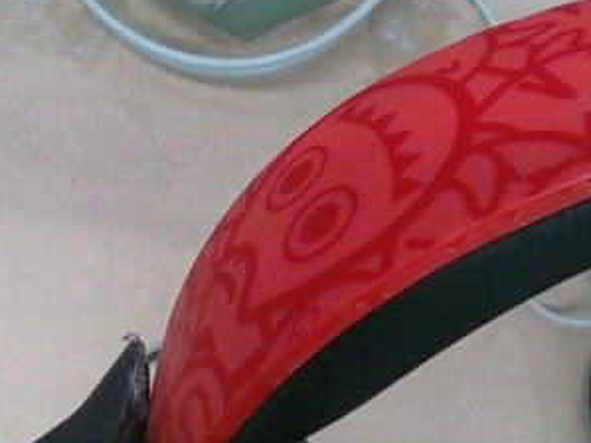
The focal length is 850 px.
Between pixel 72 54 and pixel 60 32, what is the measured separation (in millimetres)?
12

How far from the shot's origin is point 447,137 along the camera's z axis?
0.083m

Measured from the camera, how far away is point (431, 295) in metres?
0.077

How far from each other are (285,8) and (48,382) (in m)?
0.207

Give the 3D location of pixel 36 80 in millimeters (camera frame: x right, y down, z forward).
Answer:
(-125, -68, 401)

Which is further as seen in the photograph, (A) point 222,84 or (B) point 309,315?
(A) point 222,84

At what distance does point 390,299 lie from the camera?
76mm

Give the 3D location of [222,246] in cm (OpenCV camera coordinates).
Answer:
(-0.9, 0.3, 9.8)

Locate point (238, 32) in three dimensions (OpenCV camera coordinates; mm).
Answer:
(-28, -90, 406)

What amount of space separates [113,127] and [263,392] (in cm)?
34.6

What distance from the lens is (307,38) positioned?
0.438 m

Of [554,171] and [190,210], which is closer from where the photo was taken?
[554,171]

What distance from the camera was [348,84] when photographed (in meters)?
0.447

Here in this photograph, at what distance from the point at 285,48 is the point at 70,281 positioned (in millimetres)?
159

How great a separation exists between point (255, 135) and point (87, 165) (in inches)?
3.36

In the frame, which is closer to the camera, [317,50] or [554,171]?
[554,171]

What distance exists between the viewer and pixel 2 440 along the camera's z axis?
383 mm

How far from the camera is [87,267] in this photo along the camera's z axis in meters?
0.401

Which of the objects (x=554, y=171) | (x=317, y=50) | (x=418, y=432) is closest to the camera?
(x=554, y=171)

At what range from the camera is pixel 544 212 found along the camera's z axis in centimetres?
7.4

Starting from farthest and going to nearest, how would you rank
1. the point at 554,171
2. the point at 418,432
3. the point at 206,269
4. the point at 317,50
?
1. the point at 418,432
2. the point at 317,50
3. the point at 206,269
4. the point at 554,171

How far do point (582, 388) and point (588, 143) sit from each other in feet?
1.408

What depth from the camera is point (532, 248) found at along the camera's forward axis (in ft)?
0.250
